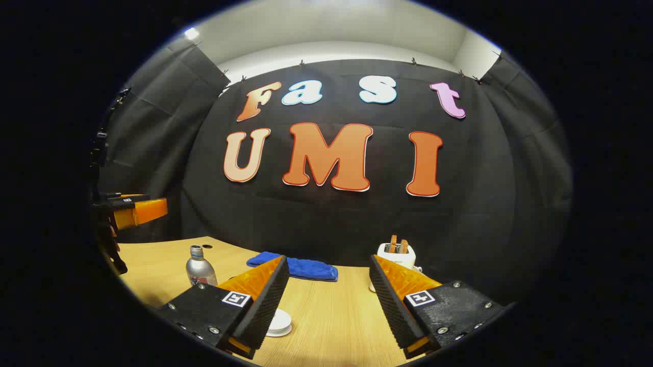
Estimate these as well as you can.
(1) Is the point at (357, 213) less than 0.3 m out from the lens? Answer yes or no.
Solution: no
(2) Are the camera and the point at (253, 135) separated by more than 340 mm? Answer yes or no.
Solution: yes
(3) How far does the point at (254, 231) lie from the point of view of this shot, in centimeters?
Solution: 68.9 cm.
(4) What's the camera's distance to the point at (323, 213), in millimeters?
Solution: That's 649 mm.
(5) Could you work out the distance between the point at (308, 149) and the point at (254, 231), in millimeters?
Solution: About 495 mm, straight-line.
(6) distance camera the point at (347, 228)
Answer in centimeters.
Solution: 62.9 cm, roughly.
